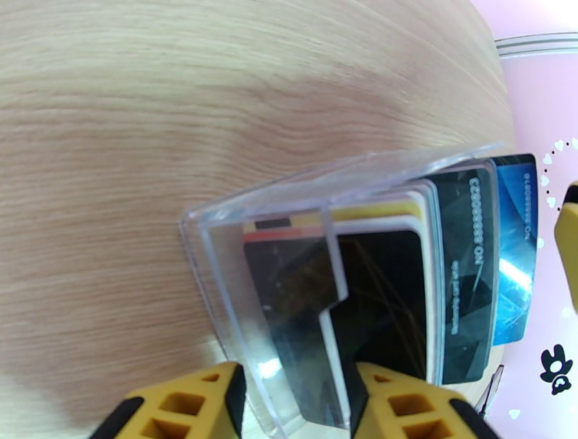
[request] Is the separation between the blue card @ <514, 253> and the camera under 6 centimeters?
[reply] No.
[request] Is the separation between the dark card @ <462, 274> and the camera under 20 centimeters?
[reply] Yes.
[request] Is the separation between the surface at <365, 393> and the camera under 4 centimeters?
[reply] No.
[request] Is the separation between the surface at <255, 65> and the camera under 6 centimeters?
[reply] No.
[request] Is the separation between the surface at <461, 58> and the camera under 10 centimeters?
[reply] No.
